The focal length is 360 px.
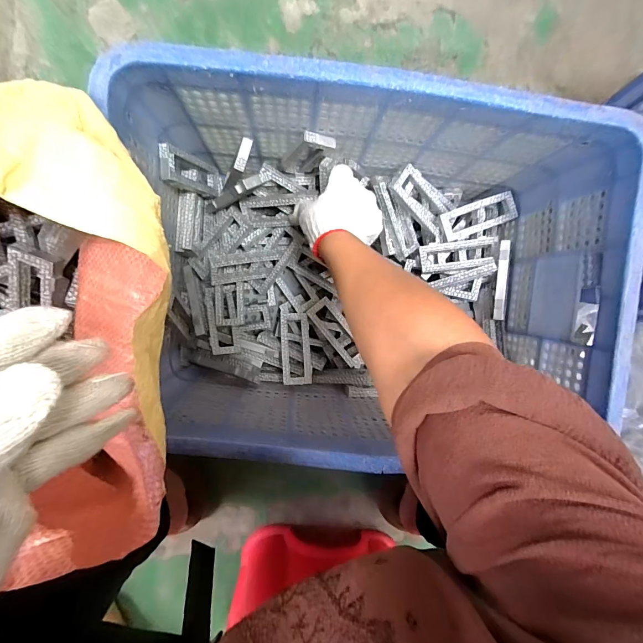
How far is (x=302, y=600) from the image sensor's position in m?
0.20

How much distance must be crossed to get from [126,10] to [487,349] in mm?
724

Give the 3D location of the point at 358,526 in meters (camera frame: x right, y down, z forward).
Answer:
(0.067, 0.370, 0.650)

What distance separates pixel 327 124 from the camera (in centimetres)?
39.9

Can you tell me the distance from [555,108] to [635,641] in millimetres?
384

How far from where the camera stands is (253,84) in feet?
1.08

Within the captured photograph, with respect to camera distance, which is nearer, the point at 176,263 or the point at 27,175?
the point at 27,175

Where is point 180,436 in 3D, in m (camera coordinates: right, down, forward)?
(-0.127, 0.103, 0.323)

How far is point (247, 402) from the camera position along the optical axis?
454mm

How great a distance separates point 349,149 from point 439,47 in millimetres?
302

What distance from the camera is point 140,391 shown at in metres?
0.20

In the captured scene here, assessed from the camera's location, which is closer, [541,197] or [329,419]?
[329,419]

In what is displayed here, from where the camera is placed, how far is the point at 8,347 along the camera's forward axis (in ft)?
0.51

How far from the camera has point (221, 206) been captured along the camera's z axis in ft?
1.65

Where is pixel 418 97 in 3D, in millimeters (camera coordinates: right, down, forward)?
(89, -206, 331)

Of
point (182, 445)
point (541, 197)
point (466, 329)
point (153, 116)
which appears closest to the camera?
point (466, 329)

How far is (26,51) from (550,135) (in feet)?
2.44

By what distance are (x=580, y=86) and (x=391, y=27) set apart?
0.33 m

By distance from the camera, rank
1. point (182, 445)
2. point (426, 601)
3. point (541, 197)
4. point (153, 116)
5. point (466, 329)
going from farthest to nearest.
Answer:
point (541, 197) → point (153, 116) → point (182, 445) → point (466, 329) → point (426, 601)

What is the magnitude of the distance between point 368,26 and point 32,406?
704 millimetres

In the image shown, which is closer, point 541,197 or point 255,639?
point 255,639

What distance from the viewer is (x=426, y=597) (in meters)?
0.17

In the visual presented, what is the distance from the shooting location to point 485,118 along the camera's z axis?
0.35 metres
